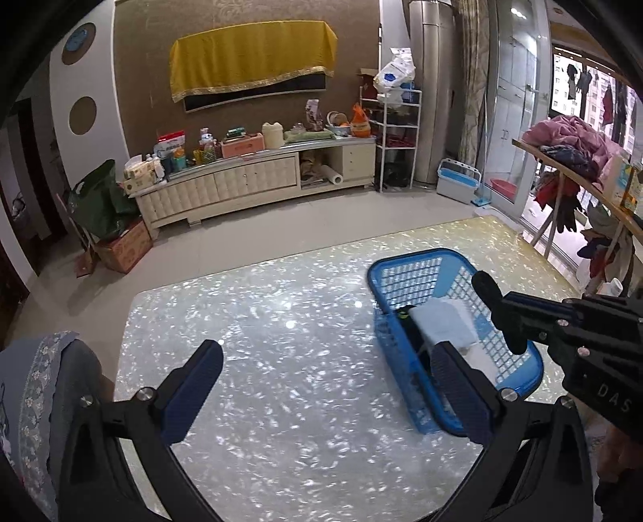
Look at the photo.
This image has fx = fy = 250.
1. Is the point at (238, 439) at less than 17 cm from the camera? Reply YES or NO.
NO.
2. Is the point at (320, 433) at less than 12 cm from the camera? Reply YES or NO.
NO.
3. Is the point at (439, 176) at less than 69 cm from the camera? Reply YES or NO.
NO.
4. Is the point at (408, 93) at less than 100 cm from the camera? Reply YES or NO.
NO.
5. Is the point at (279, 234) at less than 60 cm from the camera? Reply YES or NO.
NO.
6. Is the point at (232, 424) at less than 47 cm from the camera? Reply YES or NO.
YES.
